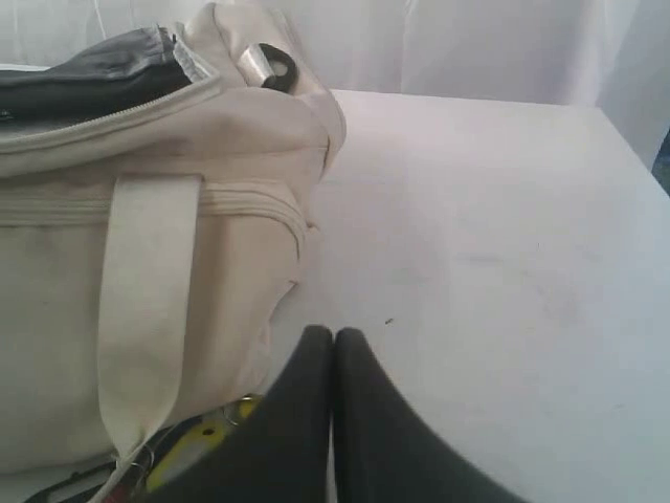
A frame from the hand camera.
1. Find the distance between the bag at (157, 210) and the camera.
It's about 0.235 m away.
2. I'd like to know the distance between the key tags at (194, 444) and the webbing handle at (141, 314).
Looks like 0.080 m.
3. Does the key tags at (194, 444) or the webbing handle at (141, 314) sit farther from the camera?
The key tags.
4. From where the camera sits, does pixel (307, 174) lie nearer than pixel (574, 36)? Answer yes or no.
Yes.
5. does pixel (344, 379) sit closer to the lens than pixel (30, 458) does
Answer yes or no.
Yes.
